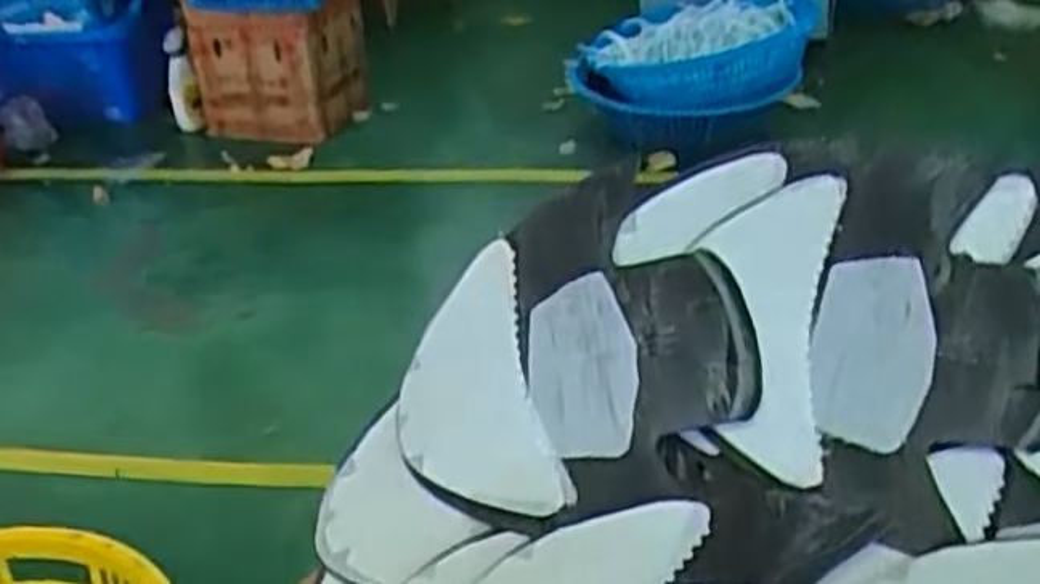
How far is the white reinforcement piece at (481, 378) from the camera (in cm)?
53.4
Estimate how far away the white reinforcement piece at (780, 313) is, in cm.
51.0
